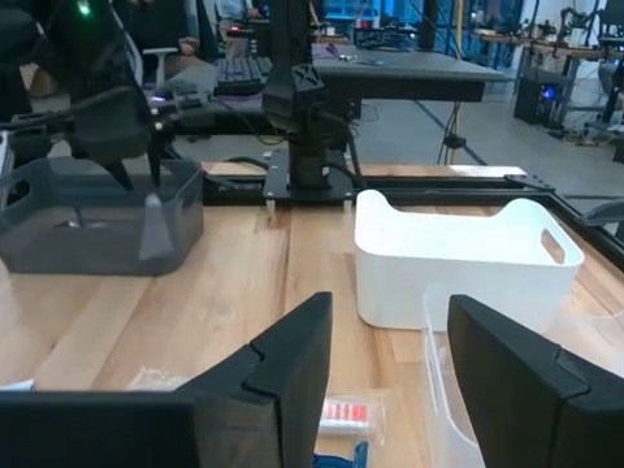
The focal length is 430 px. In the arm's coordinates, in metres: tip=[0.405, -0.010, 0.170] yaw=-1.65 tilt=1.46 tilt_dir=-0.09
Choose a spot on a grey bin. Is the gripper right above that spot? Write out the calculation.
Grey bin: at (64, 229)
Going straight down, the gripper lands: below the image
Offset right in the image: about -0.287 m
Offset up in the image: about 0.272 m
Image right, in the arm's axes = (cos(yaw), sin(yaw)) = (cos(-1.65), sin(-1.65)) = (-0.079, -0.997)
Image up, in the arm's axes = (-sin(yaw), cos(yaw)) = (0.997, -0.079)
Move = offset right * image right + offset up * image up = -0.287 * (-0.079, -0.997) + 0.272 * (0.997, -0.079) = (0.294, 0.265) m
Target = tip + move = (0.405, -0.010) + (0.294, 0.265) = (0.699, 0.255) m
Length of the move = sqrt(0.294^2 + 0.265^2) = 0.396 m
Lined up (within 0.02 m)? 0.396 >= 0.02, so no
